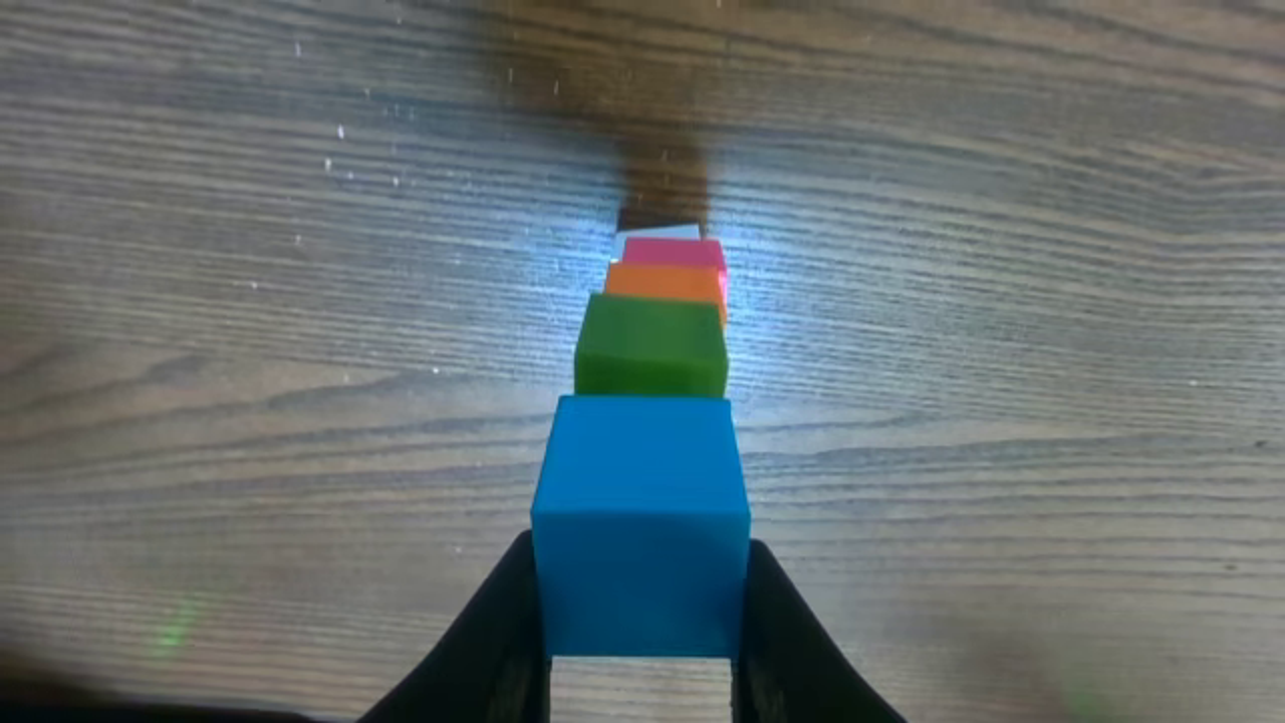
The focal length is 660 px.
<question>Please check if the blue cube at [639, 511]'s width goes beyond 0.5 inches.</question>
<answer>Yes.</answer>
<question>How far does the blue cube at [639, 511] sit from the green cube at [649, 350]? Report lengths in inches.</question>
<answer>~1.6 inches</answer>
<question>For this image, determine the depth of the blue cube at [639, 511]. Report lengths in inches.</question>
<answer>Approximately 3.1 inches.</answer>
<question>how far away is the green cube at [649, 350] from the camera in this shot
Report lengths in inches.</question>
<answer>Its depth is about 4.4 inches.</answer>
